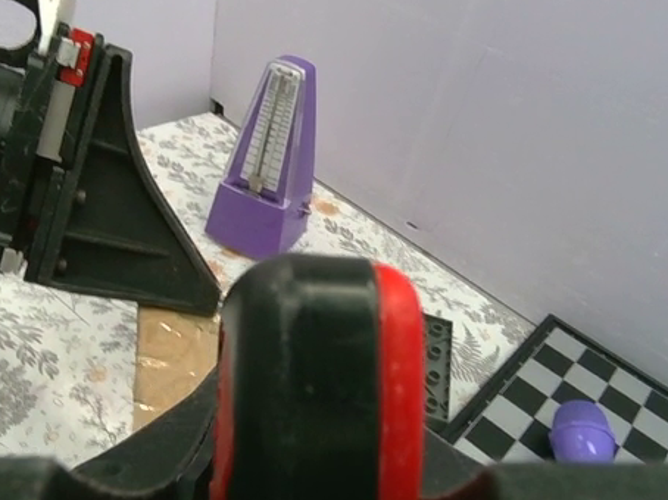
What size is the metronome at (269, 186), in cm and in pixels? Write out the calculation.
True size ≈ 20.8 cm
Edge pixels: (244, 255), (314, 68)
Apparent size = sqrt((314 - 244)^2 + (255 - 68)^2) = 200 px
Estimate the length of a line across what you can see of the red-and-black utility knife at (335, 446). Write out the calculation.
True size ≈ 2.2 cm
Edge pixels: (215, 442), (421, 450)
Apparent size = sqrt((421 - 215)^2 + (450 - 442)^2) = 206 px
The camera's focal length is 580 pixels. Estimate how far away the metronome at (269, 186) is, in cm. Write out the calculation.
Depth = focal length * true size / apparent size = 580 * 20.8 / 200 = 60.3 cm
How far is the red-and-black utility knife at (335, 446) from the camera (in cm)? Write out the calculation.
Depth = focal length * true size / apparent size = 580 * 2.2 / 206 = 6.2 cm
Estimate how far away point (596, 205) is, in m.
0.58
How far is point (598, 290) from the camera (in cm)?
61.2
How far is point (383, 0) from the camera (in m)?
0.66
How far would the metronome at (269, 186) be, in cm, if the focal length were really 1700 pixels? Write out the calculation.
Depth = focal length * true size / apparent size = 1700 * 20.8 / 200 = 176.8 cm
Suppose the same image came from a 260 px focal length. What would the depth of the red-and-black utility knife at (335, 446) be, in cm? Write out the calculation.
Depth = focal length * true size / apparent size = 260 * 2.2 / 206 = 2.8 cm
